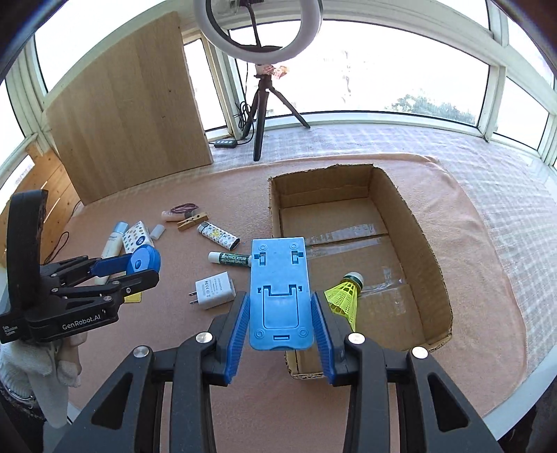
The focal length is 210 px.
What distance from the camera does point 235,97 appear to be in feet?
1.458

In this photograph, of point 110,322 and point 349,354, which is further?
point 110,322

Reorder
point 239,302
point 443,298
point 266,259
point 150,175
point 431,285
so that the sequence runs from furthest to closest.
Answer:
point 150,175, point 431,285, point 443,298, point 266,259, point 239,302

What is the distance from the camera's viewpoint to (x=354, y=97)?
1.593ft

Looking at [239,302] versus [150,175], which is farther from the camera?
[150,175]

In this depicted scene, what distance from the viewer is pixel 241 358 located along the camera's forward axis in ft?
0.727

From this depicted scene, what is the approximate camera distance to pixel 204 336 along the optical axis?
77 mm

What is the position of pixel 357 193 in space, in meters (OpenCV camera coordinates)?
(0.126, -0.078, 0.326)

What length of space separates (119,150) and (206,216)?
37.0cm

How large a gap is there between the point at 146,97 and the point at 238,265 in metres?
0.446

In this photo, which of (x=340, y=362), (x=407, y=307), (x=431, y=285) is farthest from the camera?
(x=407, y=307)

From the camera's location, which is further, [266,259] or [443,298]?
[443,298]

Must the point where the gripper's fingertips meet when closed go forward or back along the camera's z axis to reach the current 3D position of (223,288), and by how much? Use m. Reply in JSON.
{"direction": "forward", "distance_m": 0.126}

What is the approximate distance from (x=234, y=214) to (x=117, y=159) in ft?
1.381

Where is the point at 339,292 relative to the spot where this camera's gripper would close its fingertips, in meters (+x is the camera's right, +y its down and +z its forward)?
(0.059, 0.014, 0.077)

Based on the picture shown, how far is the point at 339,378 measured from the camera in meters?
0.064

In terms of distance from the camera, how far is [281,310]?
117 mm

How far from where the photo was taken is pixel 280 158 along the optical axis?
444mm

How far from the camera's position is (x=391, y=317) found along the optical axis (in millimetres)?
216

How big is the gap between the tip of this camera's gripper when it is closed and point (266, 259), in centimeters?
2.8

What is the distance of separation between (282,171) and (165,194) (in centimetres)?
26.8

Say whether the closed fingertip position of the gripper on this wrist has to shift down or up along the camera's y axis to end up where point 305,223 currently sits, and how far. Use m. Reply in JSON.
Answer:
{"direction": "up", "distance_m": 0.063}

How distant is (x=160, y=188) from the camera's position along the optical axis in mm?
456

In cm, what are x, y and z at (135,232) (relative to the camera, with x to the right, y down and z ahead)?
(-26.9, -1.7, 33.7)

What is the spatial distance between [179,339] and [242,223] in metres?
0.202

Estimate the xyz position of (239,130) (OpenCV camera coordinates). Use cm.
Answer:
(-10.7, -29.5, 51.2)

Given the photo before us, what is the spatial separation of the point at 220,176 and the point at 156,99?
25.4cm
